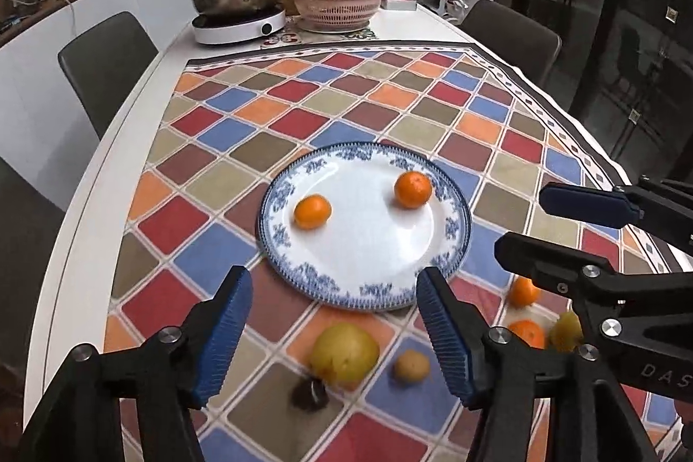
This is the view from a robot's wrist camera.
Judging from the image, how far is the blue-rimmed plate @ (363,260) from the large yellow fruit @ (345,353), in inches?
Approximately 4.3 in.

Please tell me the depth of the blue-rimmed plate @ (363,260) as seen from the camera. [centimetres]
Estimated at 29.2 cm.

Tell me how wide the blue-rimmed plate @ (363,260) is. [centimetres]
Maybe 20.9 cm.

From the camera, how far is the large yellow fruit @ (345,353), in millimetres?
Approximately 194 mm.

